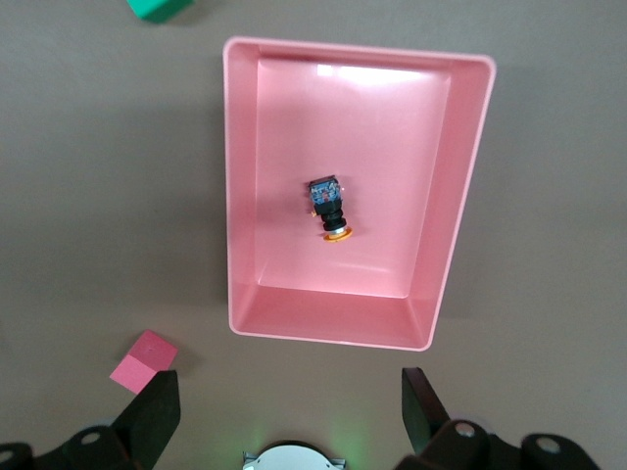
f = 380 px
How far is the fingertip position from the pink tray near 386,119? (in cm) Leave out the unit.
35.4
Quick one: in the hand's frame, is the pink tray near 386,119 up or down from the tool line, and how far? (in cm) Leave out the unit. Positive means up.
16.3
